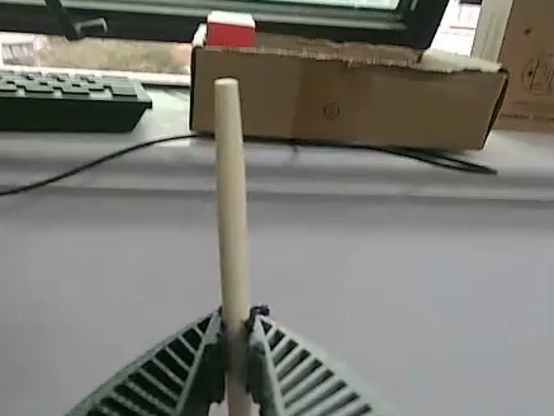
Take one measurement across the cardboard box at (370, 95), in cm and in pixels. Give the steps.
True span ~ 17.9 cm
Opposite edges: (192, 79), (498, 107)
Apparent span = sqrt((498 - 192)**2 + (107 - 79)**2) = 307 px
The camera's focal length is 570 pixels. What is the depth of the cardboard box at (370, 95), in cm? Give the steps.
Depth = focal length * true span / apparent span = 570 * 17.9 / 307 = 33.2 cm
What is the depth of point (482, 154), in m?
0.371
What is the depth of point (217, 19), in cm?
35.9
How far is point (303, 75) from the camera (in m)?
0.324
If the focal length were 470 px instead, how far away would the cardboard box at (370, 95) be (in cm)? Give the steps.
Depth = focal length * true span / apparent span = 470 * 17.9 / 307 = 27.4 cm
